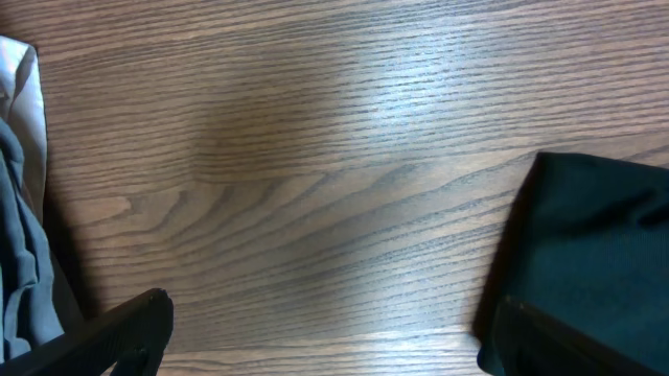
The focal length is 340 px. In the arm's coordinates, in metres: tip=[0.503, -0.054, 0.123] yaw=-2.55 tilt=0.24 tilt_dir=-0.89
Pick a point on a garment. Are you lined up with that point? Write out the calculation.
Garment: pixel (586, 271)
Going straight down, the gripper lands at: (338, 199)
Gap right in the picture ≈ 0.164 m
Gap up in the picture ≈ -0.045 m
Picture right, in the arm's axes = (cos(yaw), sin(yaw)) = (cos(-2.55), sin(-2.55)) = (-0.830, -0.558)
Picture up, in the arm's axes = (-sin(yaw), cos(yaw)) = (0.558, -0.830)
Move = gap right × picture right + gap up × picture up = 0.164 × (-0.830, -0.558) + (-0.045) × (0.558, -0.830) = (-0.161, -0.054) m
Target = tip + move = (0.503, -0.054) + (-0.161, -0.054) = (0.342, -0.108) m
Length of the move = √((-0.161)² + (-0.054)²) = 0.170 m
Lined up (within 0.02 m)? 0.170 ≥ 0.02, so no
